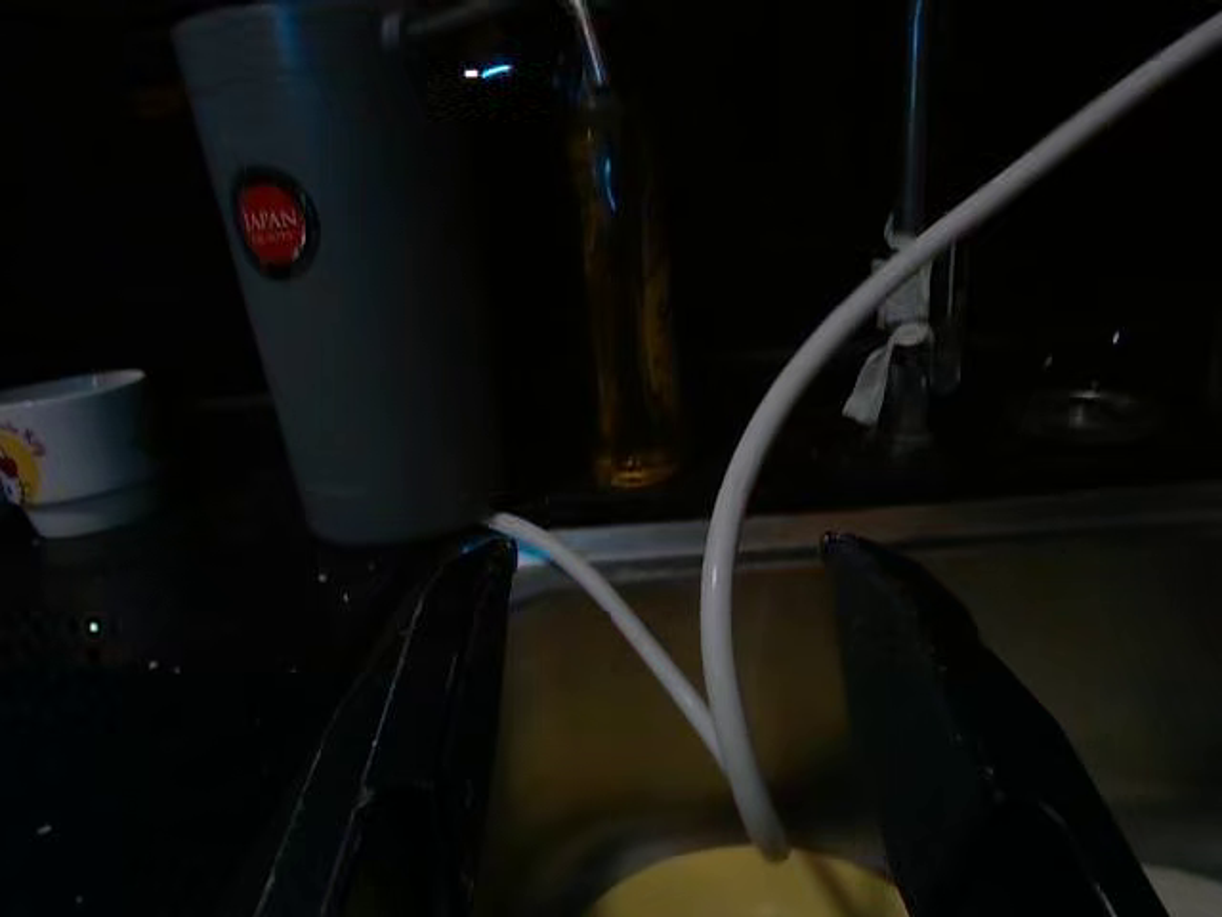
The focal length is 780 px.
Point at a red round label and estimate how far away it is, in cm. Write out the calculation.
Position in the image: (273, 218)
Endpoints: (273, 184), (273, 266)
Span in pixels = 266 - 184 = 82 px
True span ≈ 3.5 cm
Depth = focal length * true span / span in pixels = 780 * 3.5 / 82 = 33.3 cm
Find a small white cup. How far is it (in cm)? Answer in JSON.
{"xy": [79, 467], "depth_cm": 42.3}
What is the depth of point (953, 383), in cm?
38.1
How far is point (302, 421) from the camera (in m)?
0.376
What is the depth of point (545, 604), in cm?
38.9
